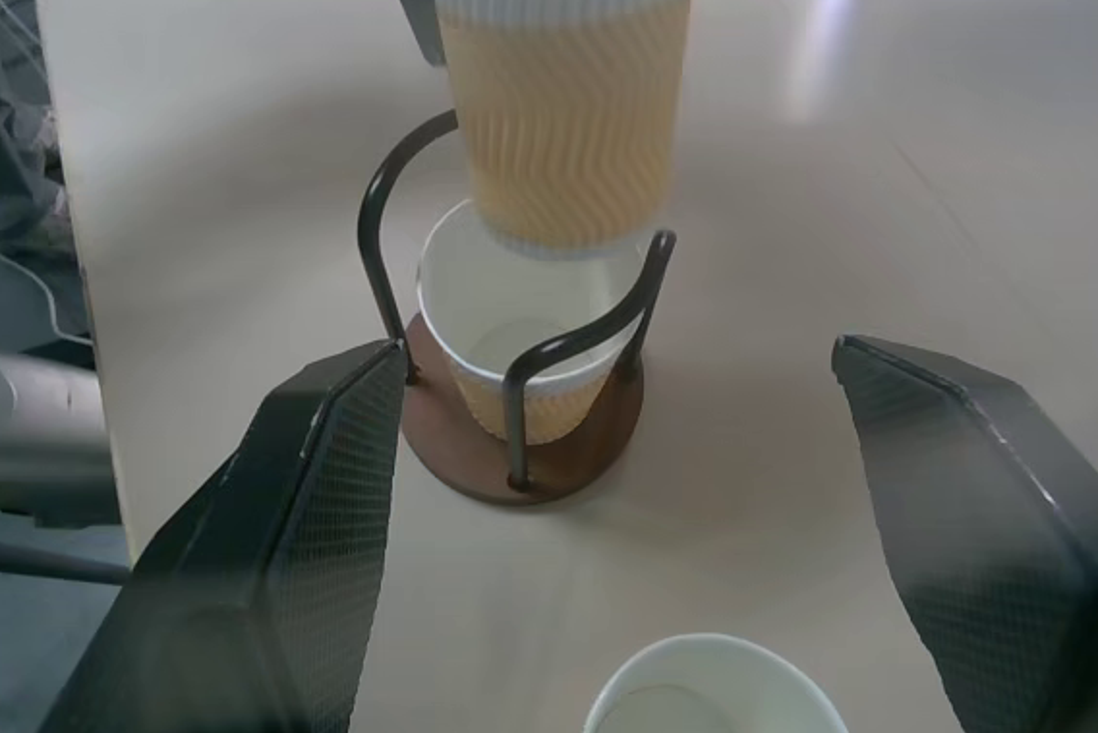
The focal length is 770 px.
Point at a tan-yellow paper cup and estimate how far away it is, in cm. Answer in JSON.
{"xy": [561, 2], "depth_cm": 15.1}
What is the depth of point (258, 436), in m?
0.07
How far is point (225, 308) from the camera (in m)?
0.34
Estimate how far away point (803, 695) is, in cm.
20.5
